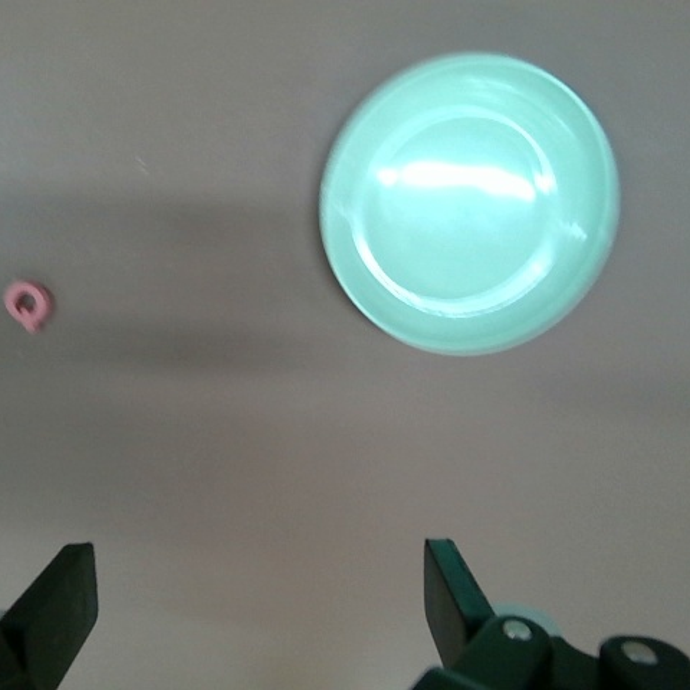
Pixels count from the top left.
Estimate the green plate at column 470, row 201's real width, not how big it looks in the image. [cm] I'd estimate 19.7 centimetres.
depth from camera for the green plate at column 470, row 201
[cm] Roughly 39.4 centimetres.
